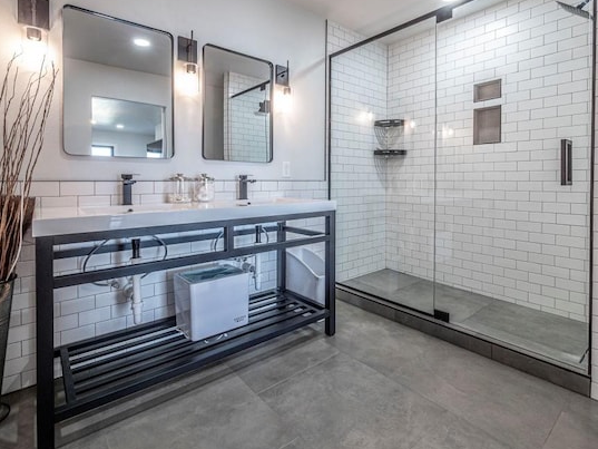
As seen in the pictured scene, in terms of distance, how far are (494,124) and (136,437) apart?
11.4ft

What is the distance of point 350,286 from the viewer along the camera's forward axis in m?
3.34

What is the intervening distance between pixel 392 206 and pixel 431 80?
133cm

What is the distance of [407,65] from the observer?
3579 mm

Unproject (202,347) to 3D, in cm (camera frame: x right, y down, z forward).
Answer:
(-56, 70, 191)

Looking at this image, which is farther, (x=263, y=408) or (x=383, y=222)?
(x=383, y=222)

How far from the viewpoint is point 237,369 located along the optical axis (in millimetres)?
2041

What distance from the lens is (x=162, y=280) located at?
223 cm

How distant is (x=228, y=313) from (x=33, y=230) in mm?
1155

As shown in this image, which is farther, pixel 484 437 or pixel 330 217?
pixel 330 217

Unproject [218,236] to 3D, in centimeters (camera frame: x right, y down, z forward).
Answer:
(-53, 8, 221)

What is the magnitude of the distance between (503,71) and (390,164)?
1.27m

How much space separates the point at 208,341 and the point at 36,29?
1897 millimetres

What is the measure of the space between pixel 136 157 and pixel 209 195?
53 centimetres

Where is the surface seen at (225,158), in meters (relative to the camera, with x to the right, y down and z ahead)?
(-0.56, -0.49, 2.49)

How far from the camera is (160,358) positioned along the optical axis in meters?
1.80

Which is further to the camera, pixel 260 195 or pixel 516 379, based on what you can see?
pixel 260 195

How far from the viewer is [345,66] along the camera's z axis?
3338mm

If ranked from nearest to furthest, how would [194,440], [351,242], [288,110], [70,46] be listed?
[194,440] < [70,46] < [288,110] < [351,242]

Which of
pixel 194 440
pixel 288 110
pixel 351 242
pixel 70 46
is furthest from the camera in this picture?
pixel 351 242

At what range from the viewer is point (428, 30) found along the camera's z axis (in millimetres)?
3183

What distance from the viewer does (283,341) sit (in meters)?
2.40

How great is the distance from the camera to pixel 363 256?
12.1 feet
